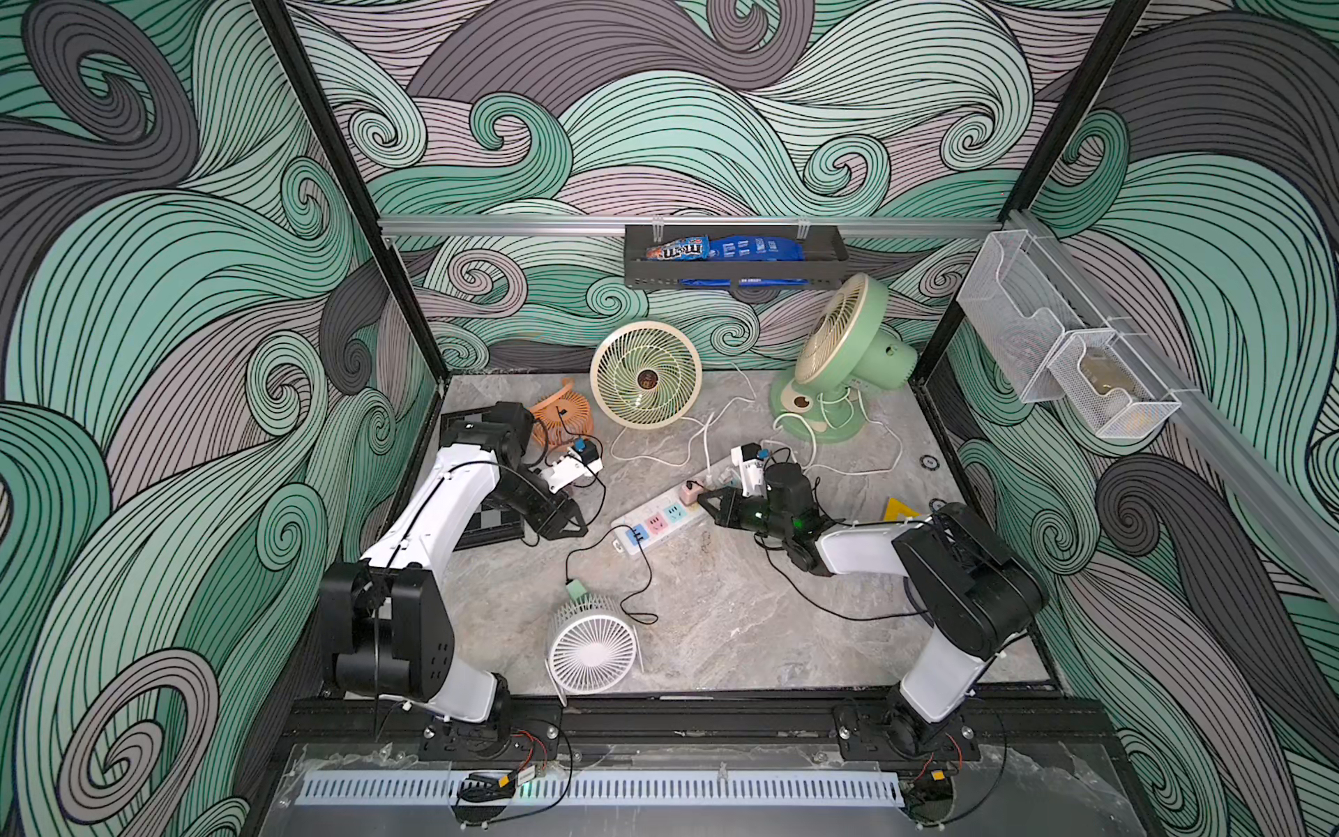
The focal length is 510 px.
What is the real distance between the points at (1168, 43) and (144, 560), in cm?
141.5
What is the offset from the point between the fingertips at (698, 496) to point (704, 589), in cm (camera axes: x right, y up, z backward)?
0.8, -15.9, 2.7
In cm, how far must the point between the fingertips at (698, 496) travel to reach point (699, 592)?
16.5
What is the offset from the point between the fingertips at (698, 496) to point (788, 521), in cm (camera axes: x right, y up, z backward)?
11.7, -0.6, 18.1
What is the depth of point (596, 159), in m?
0.90
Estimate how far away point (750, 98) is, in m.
0.82
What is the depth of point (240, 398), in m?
0.68
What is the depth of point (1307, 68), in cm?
53.3
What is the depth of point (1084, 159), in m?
0.80
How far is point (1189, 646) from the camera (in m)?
0.65
